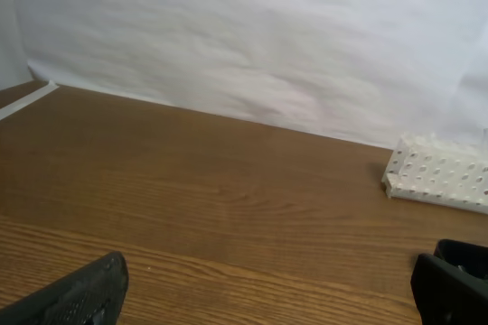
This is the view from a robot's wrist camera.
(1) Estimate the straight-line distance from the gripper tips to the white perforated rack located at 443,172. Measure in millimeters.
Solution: About 448 mm
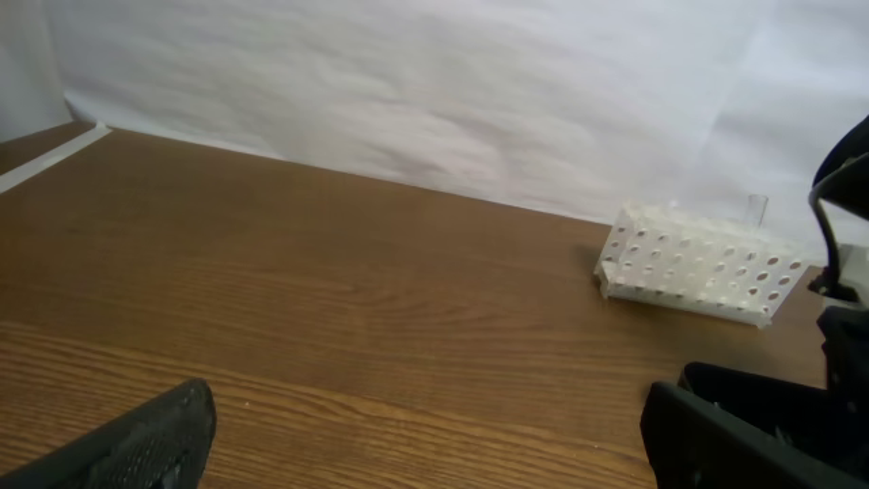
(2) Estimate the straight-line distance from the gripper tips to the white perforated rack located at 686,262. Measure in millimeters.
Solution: About 447 mm
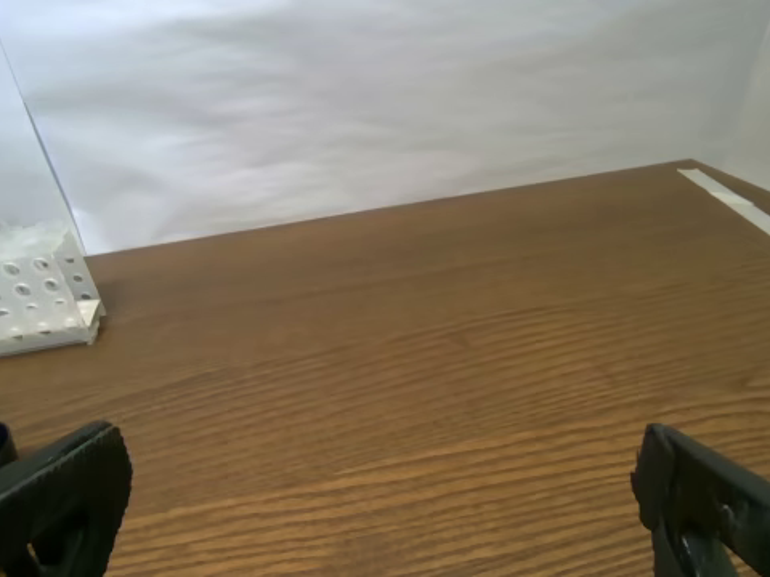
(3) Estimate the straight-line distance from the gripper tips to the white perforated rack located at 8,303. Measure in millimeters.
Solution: About 447 mm
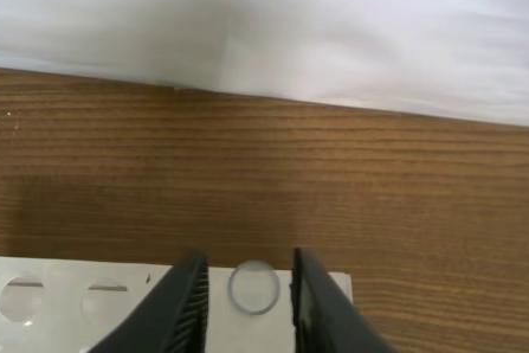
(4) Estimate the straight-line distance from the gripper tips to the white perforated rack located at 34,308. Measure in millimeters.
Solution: About 102 mm
